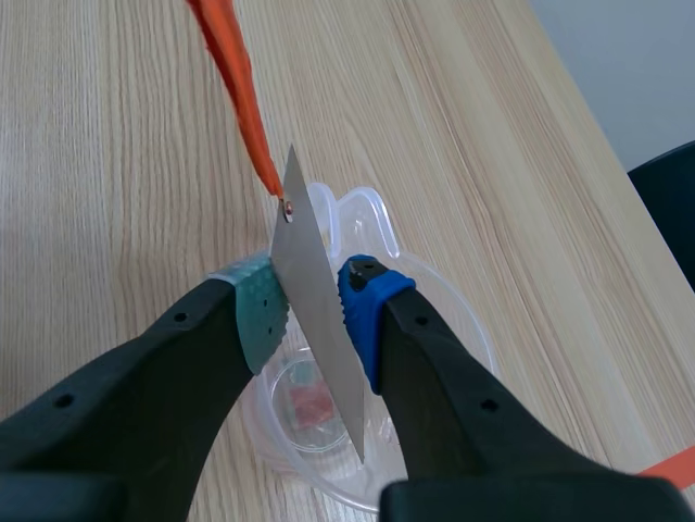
Estimate depth: the metal plate @ (300,244). No need to be exact. Spell it out.
Eleven centimetres
In this picture, how far from the camera is the spot at pixel (604,423)? No need to be exact. Spell it out.
Twenty-nine centimetres
Checking: how far is the spot at pixel (187,271) from my camera right now? No need to be exact. Spell it out.
Twenty-three centimetres
